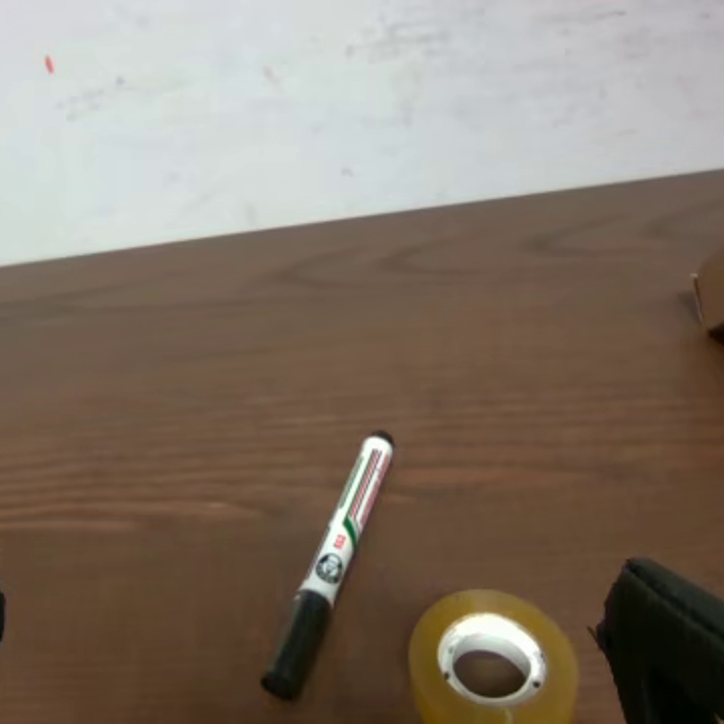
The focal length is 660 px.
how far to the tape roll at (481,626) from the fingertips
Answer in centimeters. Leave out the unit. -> 16.3
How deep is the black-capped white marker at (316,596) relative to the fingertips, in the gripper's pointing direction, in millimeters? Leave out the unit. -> 121
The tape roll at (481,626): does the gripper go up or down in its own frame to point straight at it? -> down
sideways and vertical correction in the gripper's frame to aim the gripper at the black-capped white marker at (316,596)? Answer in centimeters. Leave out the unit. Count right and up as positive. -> 0.9, -12.4
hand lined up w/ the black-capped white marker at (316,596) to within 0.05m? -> Nope.
